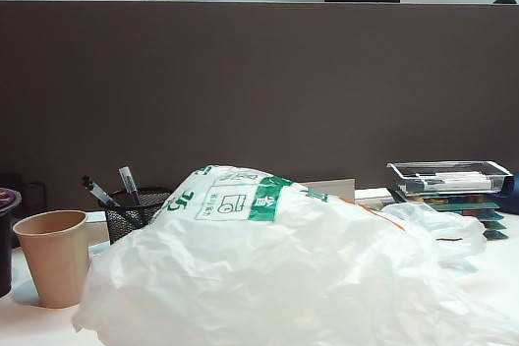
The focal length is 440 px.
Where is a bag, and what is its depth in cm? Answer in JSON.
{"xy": [261, 267], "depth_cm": 32.8}
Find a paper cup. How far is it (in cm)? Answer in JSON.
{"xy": [52, 237], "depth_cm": 46.5}
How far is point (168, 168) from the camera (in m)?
0.74
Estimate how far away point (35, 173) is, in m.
0.70
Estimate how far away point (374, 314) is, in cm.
31.2
